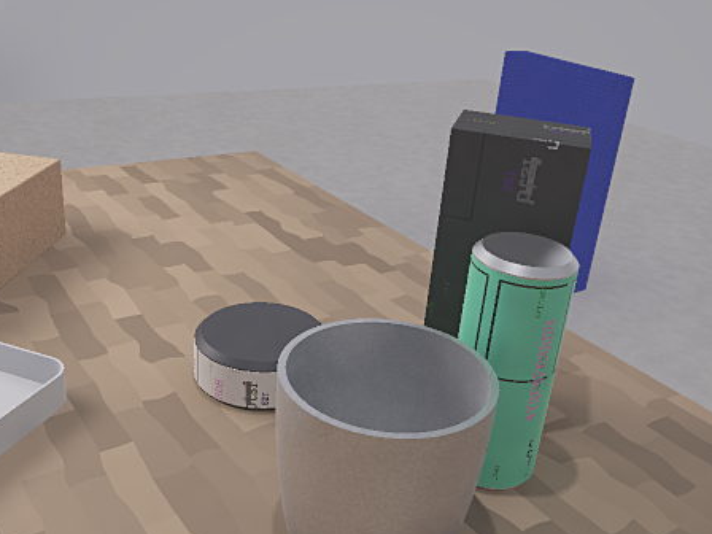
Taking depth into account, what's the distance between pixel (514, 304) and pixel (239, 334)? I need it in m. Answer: 0.187
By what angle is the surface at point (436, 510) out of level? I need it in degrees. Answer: 85
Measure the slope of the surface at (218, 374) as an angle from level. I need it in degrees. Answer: 90
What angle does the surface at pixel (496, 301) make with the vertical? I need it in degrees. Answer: 0
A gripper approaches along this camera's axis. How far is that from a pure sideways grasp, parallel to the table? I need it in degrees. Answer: 24
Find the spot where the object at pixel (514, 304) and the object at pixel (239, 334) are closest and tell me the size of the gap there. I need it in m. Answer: 0.086
